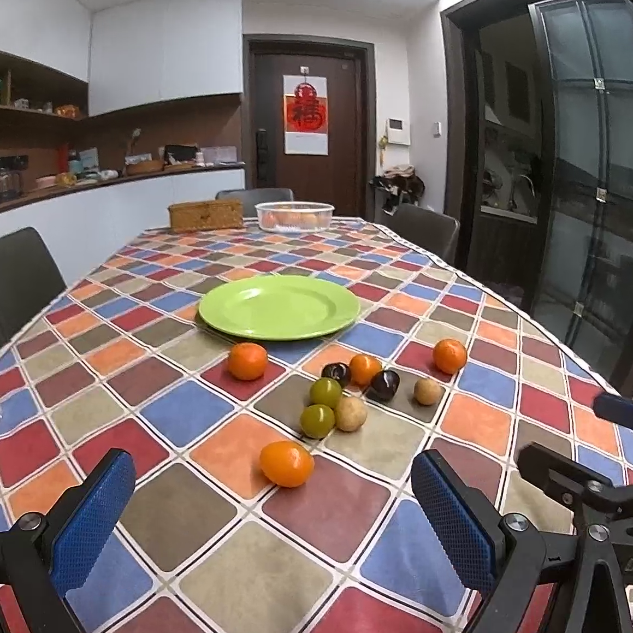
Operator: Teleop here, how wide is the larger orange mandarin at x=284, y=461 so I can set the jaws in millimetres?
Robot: 37 millimetres
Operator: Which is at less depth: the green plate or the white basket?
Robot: The green plate
